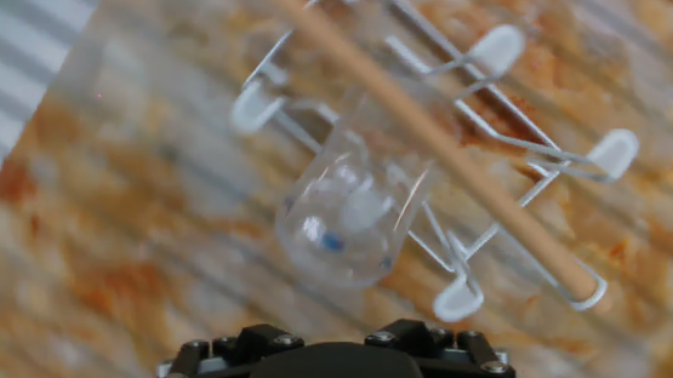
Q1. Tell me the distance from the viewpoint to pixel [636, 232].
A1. around 457 mm

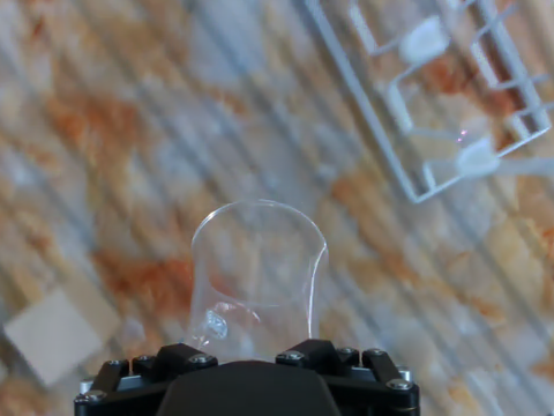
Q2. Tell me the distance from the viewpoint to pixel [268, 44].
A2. around 469 mm

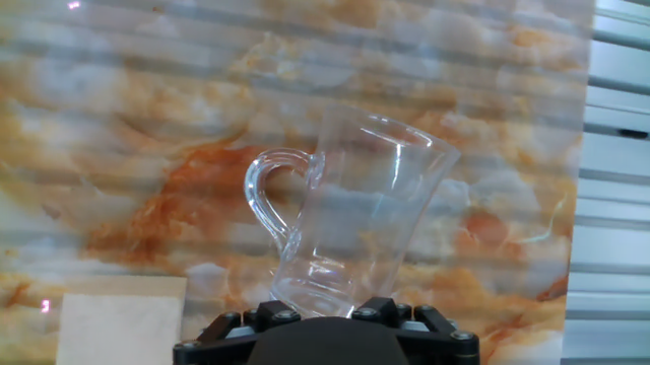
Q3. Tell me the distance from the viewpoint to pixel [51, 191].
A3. around 297 mm

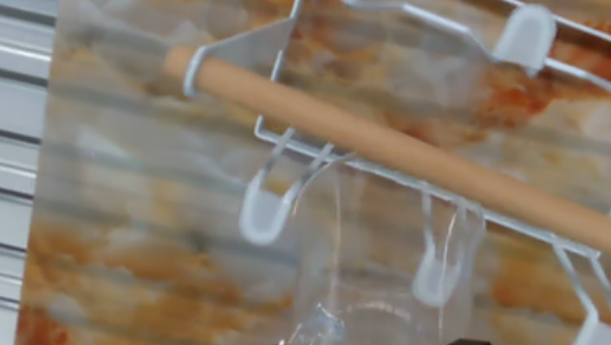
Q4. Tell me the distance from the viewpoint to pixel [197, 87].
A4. around 281 mm

